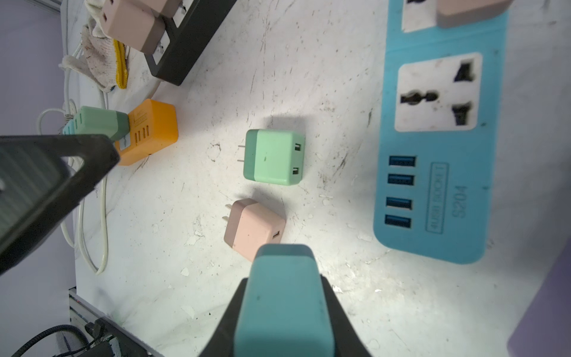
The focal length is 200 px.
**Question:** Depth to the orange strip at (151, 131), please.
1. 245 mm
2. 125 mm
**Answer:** 1

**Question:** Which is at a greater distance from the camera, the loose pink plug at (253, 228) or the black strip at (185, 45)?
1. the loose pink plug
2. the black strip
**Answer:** 2

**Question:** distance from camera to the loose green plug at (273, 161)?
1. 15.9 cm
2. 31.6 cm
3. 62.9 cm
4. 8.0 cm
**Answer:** 1

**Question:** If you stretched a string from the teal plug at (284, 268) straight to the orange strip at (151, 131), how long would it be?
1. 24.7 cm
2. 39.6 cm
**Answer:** 1

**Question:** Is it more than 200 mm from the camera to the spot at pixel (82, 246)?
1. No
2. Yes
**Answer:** 2

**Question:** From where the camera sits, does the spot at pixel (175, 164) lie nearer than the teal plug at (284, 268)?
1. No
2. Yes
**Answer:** 1

